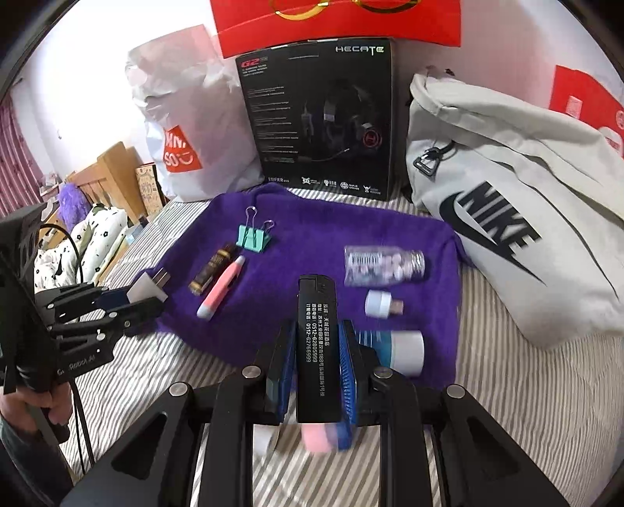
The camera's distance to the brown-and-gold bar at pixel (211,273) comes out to 10.6 inches.
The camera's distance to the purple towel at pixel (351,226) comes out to 11.2 inches.
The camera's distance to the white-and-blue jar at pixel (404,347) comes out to 6.4 inches.
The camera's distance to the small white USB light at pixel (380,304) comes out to 8.0 inches.
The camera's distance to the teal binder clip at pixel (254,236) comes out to 11.3 inches.
